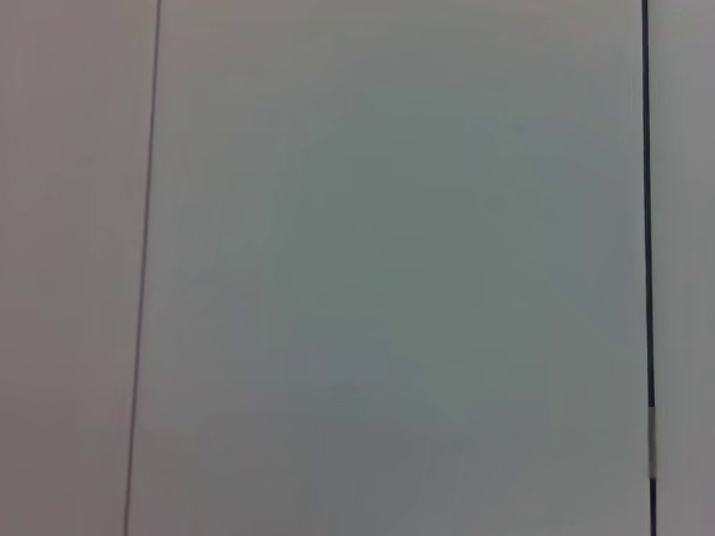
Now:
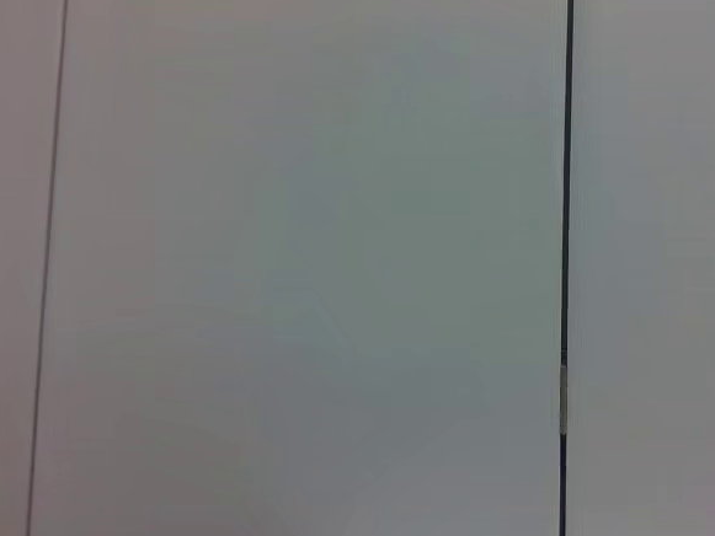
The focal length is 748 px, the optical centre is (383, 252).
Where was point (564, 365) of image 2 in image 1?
[652, 408]
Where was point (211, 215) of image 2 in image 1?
[297, 259]
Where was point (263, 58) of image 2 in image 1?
[344, 107]
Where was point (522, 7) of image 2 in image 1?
[597, 47]
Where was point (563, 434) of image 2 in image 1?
[652, 479]
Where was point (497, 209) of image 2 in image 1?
[579, 246]
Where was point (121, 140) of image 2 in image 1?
[212, 190]
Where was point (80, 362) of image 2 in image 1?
[177, 401]
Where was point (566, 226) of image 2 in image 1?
[651, 262]
